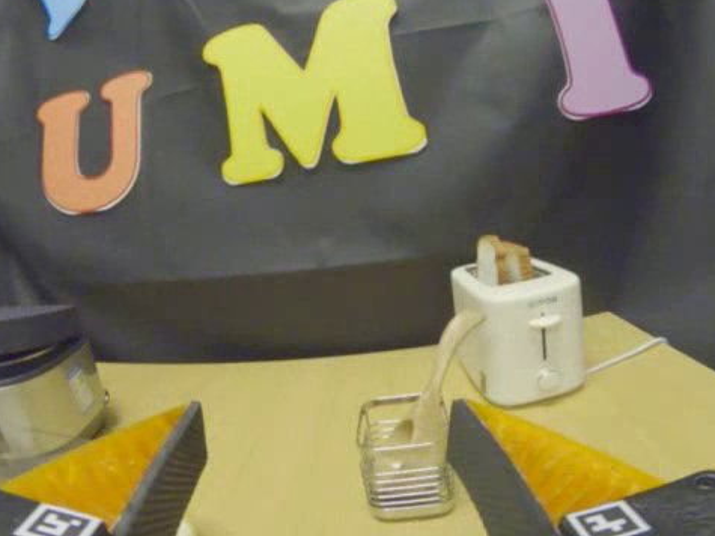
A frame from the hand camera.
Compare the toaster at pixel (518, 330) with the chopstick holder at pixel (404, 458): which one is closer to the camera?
chopstick holder
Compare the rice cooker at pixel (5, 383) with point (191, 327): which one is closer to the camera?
rice cooker at pixel (5, 383)
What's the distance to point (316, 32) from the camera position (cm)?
71.3
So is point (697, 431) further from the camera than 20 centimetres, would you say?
yep
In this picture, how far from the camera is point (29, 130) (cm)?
89.3
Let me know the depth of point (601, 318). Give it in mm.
752
